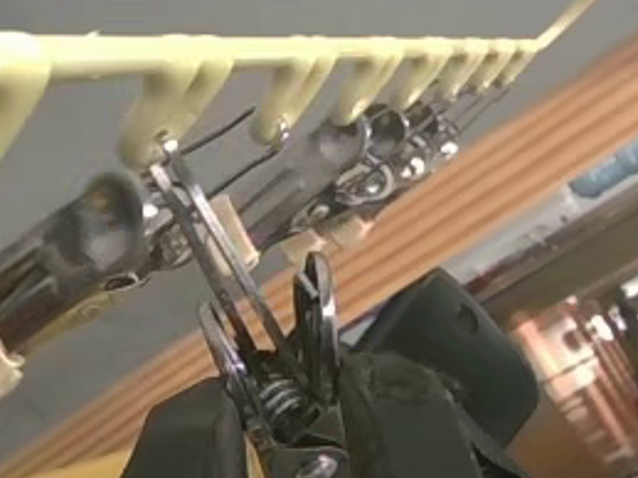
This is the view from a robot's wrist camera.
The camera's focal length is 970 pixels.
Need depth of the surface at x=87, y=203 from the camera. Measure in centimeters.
11.5 centimeters

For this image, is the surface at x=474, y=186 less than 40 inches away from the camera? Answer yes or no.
yes

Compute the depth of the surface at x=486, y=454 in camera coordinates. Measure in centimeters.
8.4 centimeters

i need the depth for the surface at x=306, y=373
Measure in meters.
0.113 meters

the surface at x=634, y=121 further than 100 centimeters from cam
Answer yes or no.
no

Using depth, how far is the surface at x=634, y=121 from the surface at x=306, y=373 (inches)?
16.4 inches

